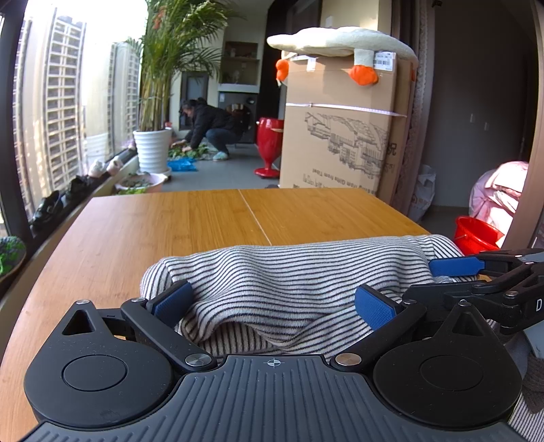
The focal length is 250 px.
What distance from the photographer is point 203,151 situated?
280.9 centimetres

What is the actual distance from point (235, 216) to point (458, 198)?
7.832 ft

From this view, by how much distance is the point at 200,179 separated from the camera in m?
2.035

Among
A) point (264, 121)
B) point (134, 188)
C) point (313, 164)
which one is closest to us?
point (313, 164)

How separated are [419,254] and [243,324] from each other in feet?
0.497

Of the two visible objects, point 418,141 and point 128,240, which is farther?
point 418,141

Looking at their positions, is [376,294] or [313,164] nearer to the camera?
[376,294]

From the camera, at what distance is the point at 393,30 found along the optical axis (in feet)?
2.788

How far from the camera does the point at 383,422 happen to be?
3.6 cm

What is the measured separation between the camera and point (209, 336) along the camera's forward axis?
0.391 ft

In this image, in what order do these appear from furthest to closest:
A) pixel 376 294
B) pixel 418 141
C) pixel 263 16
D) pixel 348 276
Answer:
pixel 263 16 → pixel 418 141 → pixel 348 276 → pixel 376 294

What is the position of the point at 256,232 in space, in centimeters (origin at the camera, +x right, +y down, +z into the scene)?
(-2.0, 1.0, 31.2)

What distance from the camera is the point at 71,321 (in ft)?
0.216

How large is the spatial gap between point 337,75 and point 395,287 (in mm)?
804

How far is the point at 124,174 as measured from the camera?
1.592m

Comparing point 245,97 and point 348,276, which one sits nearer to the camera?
point 348,276

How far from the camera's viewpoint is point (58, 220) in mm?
812

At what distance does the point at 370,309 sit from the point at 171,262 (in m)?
0.117

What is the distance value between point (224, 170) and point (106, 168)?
1122 millimetres

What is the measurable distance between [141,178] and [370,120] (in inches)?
59.67

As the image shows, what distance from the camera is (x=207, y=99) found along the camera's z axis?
344.2 centimetres

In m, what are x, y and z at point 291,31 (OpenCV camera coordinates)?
(0.281, -2.976, 3.091)

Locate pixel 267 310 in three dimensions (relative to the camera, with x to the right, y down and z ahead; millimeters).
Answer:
(-3, 44, 125)
